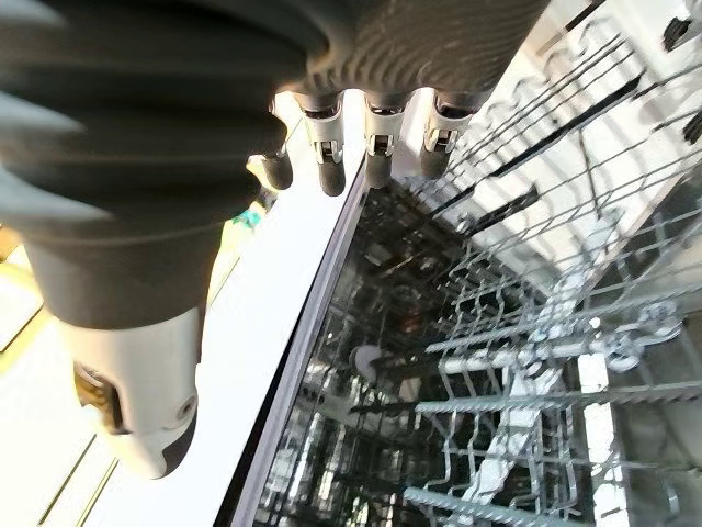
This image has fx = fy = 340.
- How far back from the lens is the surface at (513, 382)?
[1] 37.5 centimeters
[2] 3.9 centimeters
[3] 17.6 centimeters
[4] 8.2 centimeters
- [1] 37.5 centimeters
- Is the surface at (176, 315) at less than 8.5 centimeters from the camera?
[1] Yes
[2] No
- [1] Yes
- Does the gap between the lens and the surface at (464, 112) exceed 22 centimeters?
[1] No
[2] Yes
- [1] No
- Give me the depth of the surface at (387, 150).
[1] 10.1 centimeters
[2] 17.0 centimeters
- [2] 17.0 centimeters
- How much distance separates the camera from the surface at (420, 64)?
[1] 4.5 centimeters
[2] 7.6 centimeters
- [2] 7.6 centimeters
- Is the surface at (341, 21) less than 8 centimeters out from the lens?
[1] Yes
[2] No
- [1] Yes
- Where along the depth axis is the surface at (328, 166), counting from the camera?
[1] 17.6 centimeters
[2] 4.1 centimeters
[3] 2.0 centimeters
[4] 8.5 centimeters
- [1] 17.6 centimeters
